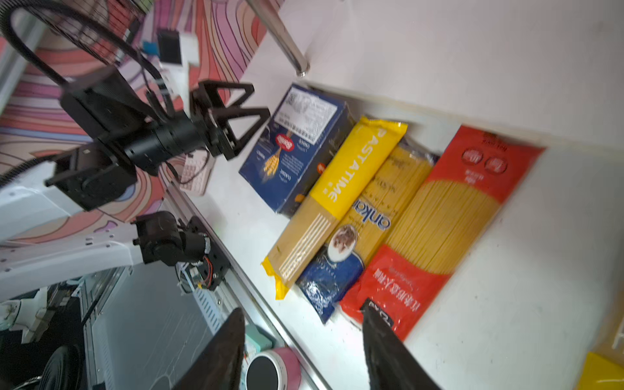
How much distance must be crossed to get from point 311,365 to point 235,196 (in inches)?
13.91

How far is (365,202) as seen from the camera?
0.333 metres

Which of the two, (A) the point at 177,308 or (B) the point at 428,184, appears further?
(A) the point at 177,308

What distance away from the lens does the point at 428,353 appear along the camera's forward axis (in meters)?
0.263

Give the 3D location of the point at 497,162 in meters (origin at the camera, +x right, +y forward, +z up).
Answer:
(0.236, 0.263, 0.037)

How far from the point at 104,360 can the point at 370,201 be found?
0.835m

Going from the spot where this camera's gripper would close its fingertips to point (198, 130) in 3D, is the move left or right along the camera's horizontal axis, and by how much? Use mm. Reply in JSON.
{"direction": "left", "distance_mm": 143}

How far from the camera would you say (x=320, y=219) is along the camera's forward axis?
34.8 cm

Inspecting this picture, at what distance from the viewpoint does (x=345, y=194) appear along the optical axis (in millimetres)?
341

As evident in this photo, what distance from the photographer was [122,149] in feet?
0.984

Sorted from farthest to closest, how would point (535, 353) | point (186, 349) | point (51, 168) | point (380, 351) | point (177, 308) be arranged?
point (177, 308), point (186, 349), point (51, 168), point (535, 353), point (380, 351)

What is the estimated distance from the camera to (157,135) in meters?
0.308

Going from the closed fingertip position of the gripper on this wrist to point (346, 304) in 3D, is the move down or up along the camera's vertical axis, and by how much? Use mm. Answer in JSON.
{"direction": "down", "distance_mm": 90}

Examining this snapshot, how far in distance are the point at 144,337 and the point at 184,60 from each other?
61.6 cm

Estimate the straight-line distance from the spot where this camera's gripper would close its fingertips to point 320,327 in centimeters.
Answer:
27.8

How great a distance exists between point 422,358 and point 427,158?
0.239 m

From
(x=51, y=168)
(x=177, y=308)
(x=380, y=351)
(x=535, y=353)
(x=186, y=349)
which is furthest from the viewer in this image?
(x=177, y=308)

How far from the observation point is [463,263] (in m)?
0.271

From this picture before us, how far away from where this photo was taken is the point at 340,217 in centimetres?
34.2

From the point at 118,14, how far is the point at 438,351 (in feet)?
2.607

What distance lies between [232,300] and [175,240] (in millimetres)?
157

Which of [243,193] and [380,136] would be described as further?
[243,193]

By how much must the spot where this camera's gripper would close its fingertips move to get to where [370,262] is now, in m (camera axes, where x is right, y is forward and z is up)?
(0.098, 0.218, -0.040)

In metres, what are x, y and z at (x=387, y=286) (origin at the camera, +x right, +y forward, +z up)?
(0.111, 0.284, -0.111)

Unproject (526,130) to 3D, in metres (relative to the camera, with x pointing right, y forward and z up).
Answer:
(0.234, 0.228, 0.062)

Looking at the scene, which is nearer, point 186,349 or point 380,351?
point 380,351

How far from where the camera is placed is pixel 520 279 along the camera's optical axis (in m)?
0.247
